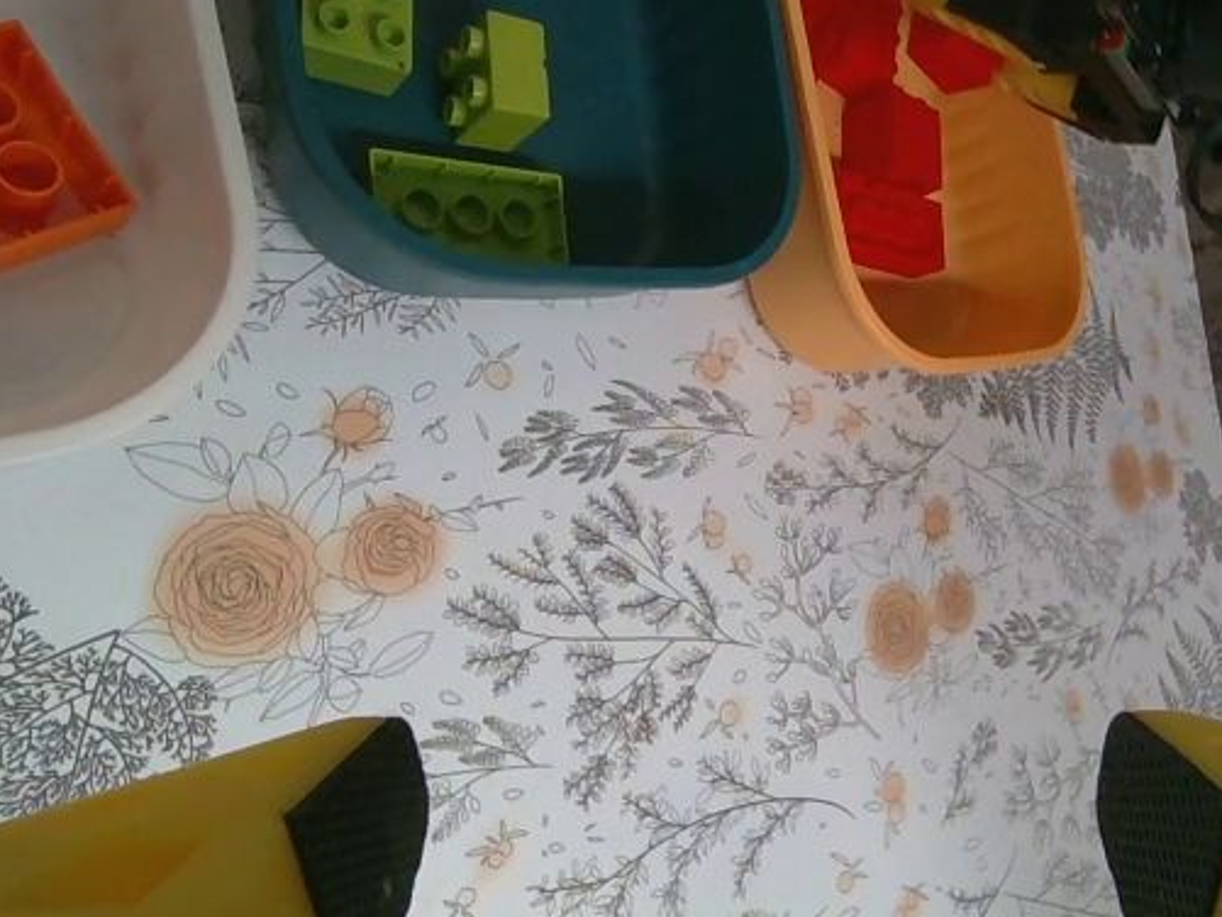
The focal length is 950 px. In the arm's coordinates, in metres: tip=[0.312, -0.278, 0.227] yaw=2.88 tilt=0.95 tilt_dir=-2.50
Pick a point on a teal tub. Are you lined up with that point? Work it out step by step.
Teal tub: pixel (686, 69)
Where the gripper would land if lowered straight down: (241, 689)
Offset right in the image ≈ 0.118 m
Offset up in the image ≈ 0.215 m
Image right, in the arm's axes = (cos(yaw), sin(yaw)) = (cos(2.88), sin(2.88)) = (-0.966, 0.259)
Image up, in the arm's axes = (-sin(yaw), cos(yaw)) = (-0.259, -0.966)
Move = offset right * image right + offset up * image up = 0.118 * (-0.966, 0.259) + 0.215 * (-0.259, -0.966) = (-0.170, -0.177) m
New position = tip + move = (0.312, -0.278) + (-0.170, -0.177) = (0.142, -0.455) m
Distance to move = sqrt((-0.170)^2 + (-0.177)^2) = 0.245 m
Lined up (within 0.02 m)? 0.245 >= 0.02, so no
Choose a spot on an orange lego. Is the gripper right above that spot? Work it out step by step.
Orange lego: pixel (28, 142)
Where the gripper would land if lowered straight down: (241, 689)
Offset right in the image ≈ -0.065 m
Offset up in the image ≈ 0.126 m
Image right, in the arm's axes = (cos(yaw), sin(yaw)) = (cos(2.88), sin(2.88)) = (-0.966, 0.259)
Image up, in the arm's axes = (-sin(yaw), cos(yaw)) = (-0.259, -0.966)
Move = offset right * image right + offset up * image up = -0.065 * (-0.966, 0.259) + 0.126 * (-0.259, -0.966) = (0.030, -0.139) m
New position = tip + move = (0.312, -0.278) + (0.030, -0.139) = (0.342, -0.417) m
Distance to move = sqrt(0.030^2 + (-0.139)^2) = 0.142 m
Lined up (within 0.02 m)? 0.142 >= 0.02, so no
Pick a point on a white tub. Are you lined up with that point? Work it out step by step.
White tub: pixel (101, 349)
Where the gripper would land if lowered straight down: (241, 689)
Offset right in the image ≈ -0.043 m
Offset up in the image ≈ 0.084 m
Image right, in the arm's axes = (cos(yaw), sin(yaw)) = (cos(2.88), sin(2.88)) = (-0.966, 0.259)
Image up, in the arm's axes = (-sin(yaw), cos(yaw)) = (-0.259, -0.966)
Move = offset right * image right + offset up * image up = -0.043 * (-0.966, 0.259) + 0.084 * (-0.259, -0.966) = (0.020, -0.092) m
New position = tip + move = (0.312, -0.278) + (0.020, -0.092) = (0.332, -0.370) m
Distance to move = sqrt(0.020^2 + (-0.092)^2) = 0.094 m
Lined up (within 0.02 m)? 0.094 >= 0.02, so no
